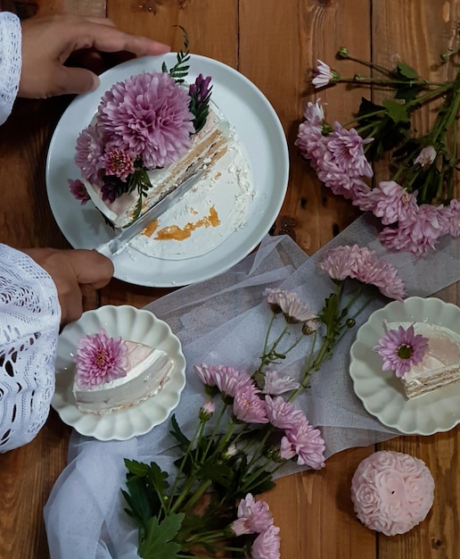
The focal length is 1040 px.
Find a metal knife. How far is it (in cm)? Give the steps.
Position in the image: (148, 217)
Edges: (102, 254), (204, 171)
Size in the image = sqrt((204 - 102)^2 + (254 - 171)^2) = 132 px
Physical size: about 14.6 cm
Depth = focal length * physical size / size in the image = 1040 * 14.6 / 132 = 115.0 cm
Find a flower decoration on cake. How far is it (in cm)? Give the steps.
Position in the image: (141, 129)
Edges: (78, 199), (200, 74)
Size in the image = sqrt((200 - 78)^2 + (199 - 74)^2) = 175 px
Physical size: about 17.3 cm
Depth = focal length * physical size / size in the image = 1040 * 17.3 / 175 = 102.8 cm
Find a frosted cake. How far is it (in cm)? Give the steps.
Position in the image: (117, 373)
Edges: (74, 379), (172, 364)
Size in the image = sqrt((172 - 74)^2 + (379 - 364)^2) = 99 px
Physical size: about 10.4 cm
Depth = focal length * physical size / size in the image = 1040 * 10.4 / 99 = 109.3 cm
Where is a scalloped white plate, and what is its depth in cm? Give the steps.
Position in the image: (135, 413)
Edges: (99, 438), (138, 310)
Size in the image = sqrt((138 - 99)^2 + (438 - 310)^2) = 134 px
Physical size: about 14.6 cm
Depth = focal length * physical size / size in the image = 1040 * 14.6 / 134 = 113.3 cm
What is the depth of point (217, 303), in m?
1.176
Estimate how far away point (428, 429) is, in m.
1.122
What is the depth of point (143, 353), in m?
1.097
